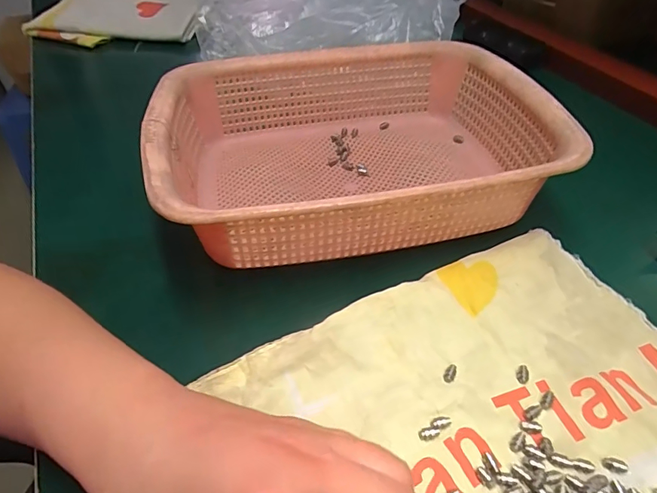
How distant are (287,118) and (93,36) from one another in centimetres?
45.9

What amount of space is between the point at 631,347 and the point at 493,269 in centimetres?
9.1

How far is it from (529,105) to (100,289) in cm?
35.3

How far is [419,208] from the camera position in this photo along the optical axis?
278 millimetres

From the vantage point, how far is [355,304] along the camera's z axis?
27.5 centimetres

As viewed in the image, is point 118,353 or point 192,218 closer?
point 118,353

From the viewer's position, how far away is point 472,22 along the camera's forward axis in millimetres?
586

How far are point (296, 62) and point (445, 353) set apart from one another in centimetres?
28.7

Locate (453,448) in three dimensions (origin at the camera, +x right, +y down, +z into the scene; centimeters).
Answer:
(6.5, 10.5, 22.8)

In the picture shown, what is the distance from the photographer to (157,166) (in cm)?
27.3

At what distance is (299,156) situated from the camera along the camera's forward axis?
16.38 inches

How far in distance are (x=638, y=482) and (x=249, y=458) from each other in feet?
0.630

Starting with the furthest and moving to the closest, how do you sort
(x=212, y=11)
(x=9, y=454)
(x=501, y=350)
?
(x=212, y=11) → (x=9, y=454) → (x=501, y=350)

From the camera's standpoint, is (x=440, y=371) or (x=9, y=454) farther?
(x=9, y=454)

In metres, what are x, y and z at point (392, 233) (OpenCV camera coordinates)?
(0.042, -0.009, 0.293)

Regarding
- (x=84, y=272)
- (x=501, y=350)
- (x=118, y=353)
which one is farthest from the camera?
(x=84, y=272)

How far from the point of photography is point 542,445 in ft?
0.740

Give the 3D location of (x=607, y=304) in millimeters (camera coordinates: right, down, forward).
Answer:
(183, 38, 289)

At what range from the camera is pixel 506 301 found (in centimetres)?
29.0

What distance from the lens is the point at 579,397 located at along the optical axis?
0.245 m

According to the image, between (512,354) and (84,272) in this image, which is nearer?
(512,354)

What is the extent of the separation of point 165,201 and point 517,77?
0.946 feet

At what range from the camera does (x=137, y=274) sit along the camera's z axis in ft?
1.072
